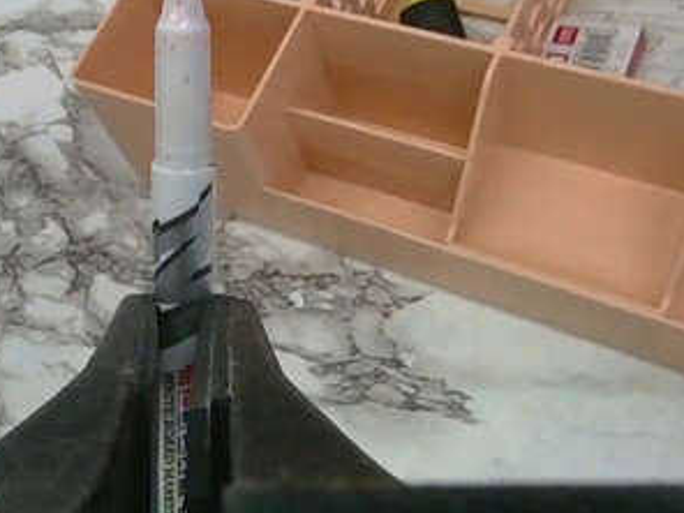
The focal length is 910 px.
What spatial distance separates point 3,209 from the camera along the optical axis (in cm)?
44.9

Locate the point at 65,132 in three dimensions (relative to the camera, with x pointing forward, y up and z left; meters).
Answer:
(0.465, 0.065, 0.146)

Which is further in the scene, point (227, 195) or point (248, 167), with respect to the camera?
point (227, 195)

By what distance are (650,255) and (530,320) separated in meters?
0.054

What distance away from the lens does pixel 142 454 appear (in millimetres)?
84

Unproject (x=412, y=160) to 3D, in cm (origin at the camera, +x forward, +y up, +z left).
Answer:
(37.0, 3.9, -2.8)

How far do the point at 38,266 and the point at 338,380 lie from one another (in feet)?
0.524

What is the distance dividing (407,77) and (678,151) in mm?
105

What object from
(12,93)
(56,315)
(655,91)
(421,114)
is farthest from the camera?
(12,93)

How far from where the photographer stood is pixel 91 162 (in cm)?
45.3

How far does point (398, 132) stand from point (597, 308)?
11.8 centimetres

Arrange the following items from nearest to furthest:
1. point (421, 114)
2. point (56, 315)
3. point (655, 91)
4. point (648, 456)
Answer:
1. point (655, 91)
2. point (648, 456)
3. point (421, 114)
4. point (56, 315)

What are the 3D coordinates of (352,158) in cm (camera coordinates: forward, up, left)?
(39.0, 4.2, -0.4)

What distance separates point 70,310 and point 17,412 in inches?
2.04

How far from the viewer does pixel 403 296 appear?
39.9 cm

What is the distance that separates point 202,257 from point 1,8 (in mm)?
439

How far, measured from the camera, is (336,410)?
38.2cm

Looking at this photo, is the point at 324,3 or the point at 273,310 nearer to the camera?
the point at 324,3

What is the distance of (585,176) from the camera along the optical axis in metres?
0.380

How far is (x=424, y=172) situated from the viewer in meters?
0.375

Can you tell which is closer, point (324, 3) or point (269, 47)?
point (324, 3)

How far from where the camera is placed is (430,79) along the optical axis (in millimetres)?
368

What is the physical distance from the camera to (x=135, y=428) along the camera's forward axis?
9.3 centimetres
